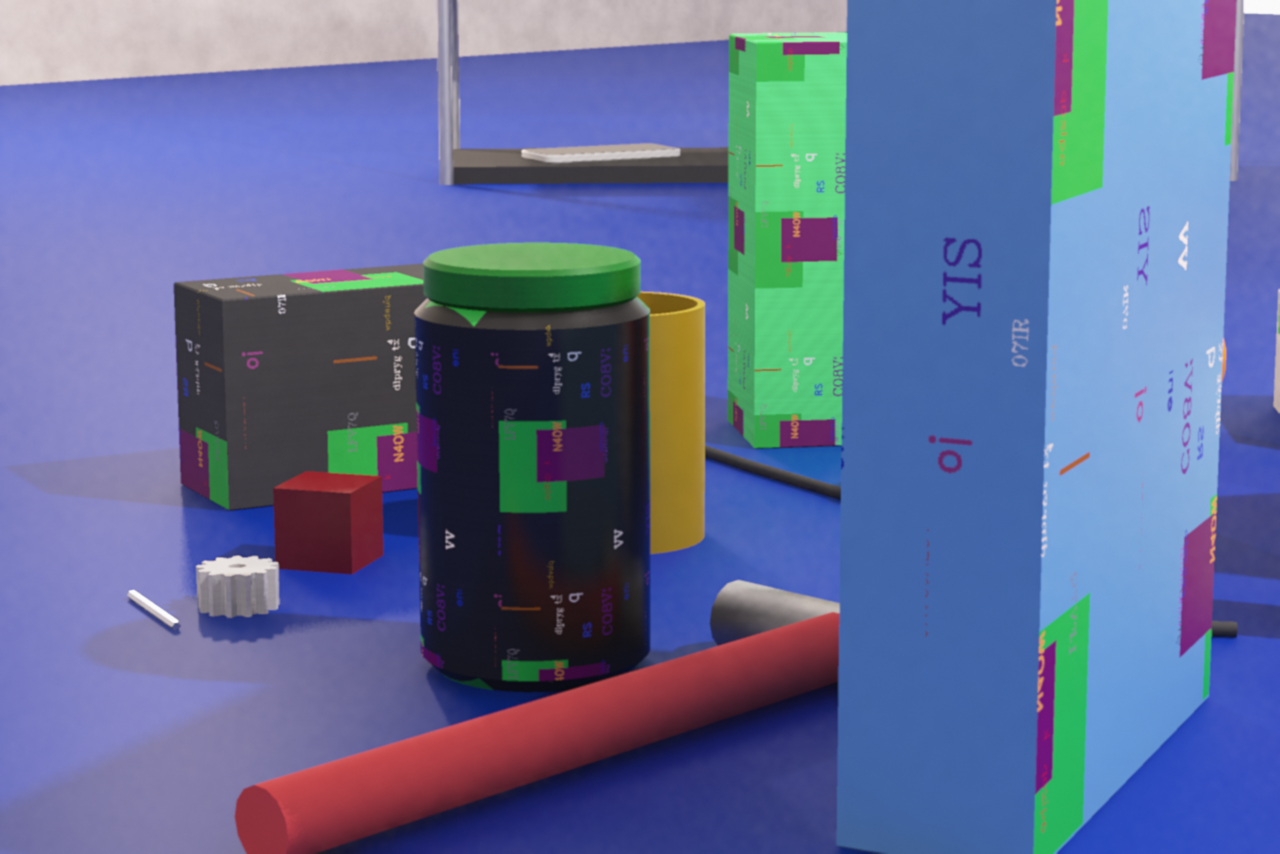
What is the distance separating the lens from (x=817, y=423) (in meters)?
1.39

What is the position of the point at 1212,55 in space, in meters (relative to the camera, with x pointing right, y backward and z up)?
(0.187, -0.887, 0.122)

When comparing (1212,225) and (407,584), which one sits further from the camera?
(407,584)

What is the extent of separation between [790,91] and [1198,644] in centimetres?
49.3

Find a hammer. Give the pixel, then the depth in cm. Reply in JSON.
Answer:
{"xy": [553, 728], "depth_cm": 85.9}

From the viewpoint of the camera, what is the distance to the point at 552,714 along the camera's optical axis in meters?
0.86

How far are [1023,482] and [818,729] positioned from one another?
0.19 metres

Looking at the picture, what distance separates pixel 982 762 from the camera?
78.3 centimetres

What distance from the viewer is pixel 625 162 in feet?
8.72

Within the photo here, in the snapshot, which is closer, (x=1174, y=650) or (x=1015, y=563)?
(x=1015, y=563)

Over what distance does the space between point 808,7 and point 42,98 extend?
1.96m

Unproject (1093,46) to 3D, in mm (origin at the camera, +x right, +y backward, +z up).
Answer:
(128, -767, 108)

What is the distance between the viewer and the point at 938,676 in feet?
2.57

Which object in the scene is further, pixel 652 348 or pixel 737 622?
pixel 652 348

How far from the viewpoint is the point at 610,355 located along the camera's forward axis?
947mm

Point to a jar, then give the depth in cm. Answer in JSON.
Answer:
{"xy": [533, 465], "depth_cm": 94.4}

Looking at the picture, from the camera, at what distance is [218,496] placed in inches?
49.54

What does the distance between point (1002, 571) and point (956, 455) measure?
0.04 meters

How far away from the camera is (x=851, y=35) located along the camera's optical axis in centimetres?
76.1
